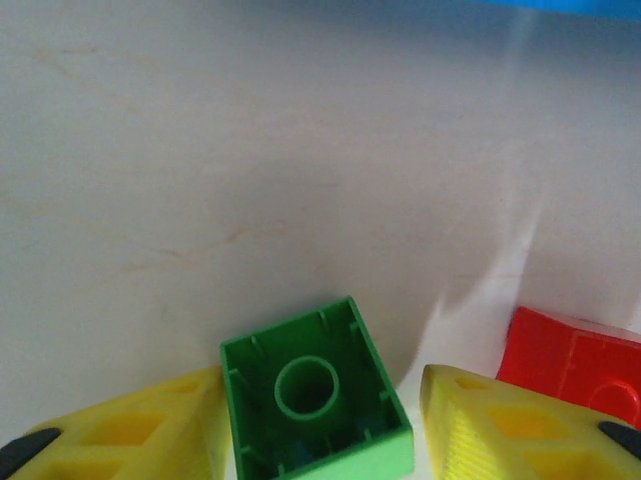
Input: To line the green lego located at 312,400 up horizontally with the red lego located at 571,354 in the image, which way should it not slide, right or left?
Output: Left.
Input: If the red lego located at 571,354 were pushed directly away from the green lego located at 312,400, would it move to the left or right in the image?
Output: Right.
